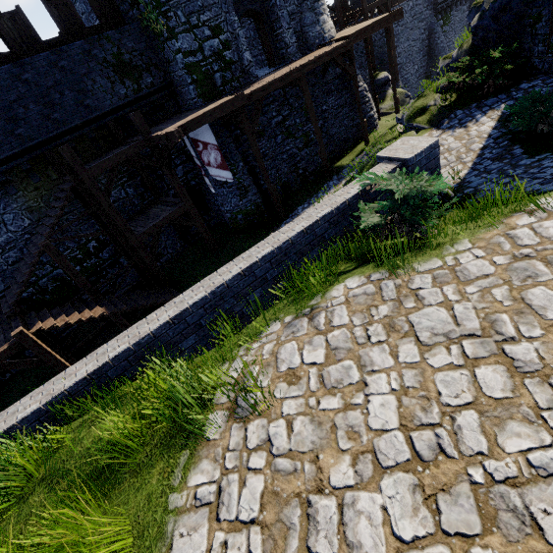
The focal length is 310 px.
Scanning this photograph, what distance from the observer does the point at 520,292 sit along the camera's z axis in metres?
3.29

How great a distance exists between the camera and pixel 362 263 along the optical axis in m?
5.11

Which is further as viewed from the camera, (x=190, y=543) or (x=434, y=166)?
(x=434, y=166)

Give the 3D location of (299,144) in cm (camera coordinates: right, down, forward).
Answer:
(135, -776, 1851)

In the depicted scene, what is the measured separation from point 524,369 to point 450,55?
18.8 metres

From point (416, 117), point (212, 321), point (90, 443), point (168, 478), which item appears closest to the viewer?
point (168, 478)

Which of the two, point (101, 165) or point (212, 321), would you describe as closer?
point (212, 321)

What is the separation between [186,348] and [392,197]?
4.53 meters

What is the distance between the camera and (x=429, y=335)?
3.31m

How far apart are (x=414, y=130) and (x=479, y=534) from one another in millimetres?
14376

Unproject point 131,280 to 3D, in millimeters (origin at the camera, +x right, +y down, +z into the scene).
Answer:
(-7980, 219, 17523)

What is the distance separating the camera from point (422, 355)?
10.4ft

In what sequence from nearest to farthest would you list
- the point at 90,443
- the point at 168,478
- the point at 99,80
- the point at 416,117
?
the point at 168,478
the point at 90,443
the point at 416,117
the point at 99,80

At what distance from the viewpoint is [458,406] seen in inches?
106

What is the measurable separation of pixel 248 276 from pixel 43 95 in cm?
1362

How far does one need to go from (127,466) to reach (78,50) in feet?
54.9

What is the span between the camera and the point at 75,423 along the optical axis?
4.53 meters

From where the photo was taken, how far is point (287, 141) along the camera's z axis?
1810cm

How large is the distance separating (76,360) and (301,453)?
44.6ft

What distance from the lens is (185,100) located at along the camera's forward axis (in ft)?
54.2

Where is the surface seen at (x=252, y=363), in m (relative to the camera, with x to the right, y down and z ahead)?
(-0.27, 1.01, 3.62)

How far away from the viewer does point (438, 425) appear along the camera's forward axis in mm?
2625
